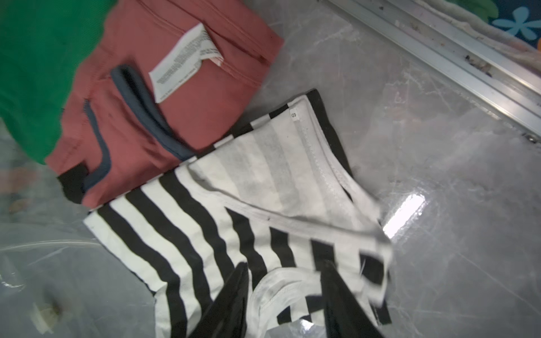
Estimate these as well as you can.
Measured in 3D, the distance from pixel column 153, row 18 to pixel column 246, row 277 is 22.1 centimetres.
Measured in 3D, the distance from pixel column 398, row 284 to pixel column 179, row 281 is 23.6 centimetres.
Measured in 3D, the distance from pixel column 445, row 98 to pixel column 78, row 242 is 47.6 centimetres.
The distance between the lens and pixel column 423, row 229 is 15.7 centimetres.
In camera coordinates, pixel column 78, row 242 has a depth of 28.5 centimetres.
